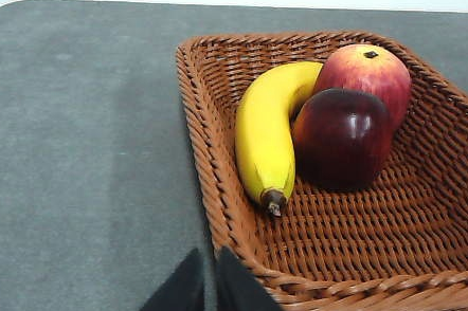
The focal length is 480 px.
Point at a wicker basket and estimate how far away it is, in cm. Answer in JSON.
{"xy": [459, 284], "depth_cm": 21.0}
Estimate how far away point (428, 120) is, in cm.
36.2
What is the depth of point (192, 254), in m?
0.116
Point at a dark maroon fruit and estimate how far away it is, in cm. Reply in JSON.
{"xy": [341, 136], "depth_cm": 30.6}
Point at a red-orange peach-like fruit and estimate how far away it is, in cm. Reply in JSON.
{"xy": [363, 73], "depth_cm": 34.4}
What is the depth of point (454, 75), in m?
0.538
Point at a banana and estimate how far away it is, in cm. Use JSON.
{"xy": [266, 130], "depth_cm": 32.7}
